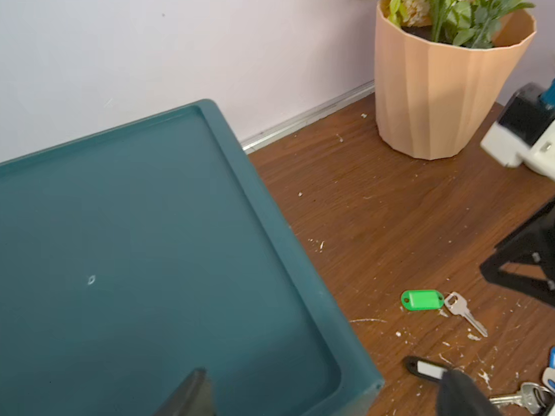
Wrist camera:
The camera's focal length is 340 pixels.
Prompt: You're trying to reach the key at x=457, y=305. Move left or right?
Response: right

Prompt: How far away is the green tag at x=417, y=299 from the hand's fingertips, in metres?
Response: about 0.316 metres

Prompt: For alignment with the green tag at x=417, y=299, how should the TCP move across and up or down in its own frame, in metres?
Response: right 0.108 metres / down 0.194 metres

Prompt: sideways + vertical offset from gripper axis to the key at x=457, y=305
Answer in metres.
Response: right 0.153 metres / down 0.198 metres

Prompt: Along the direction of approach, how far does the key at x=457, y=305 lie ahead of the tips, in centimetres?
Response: about 22.0 centimetres

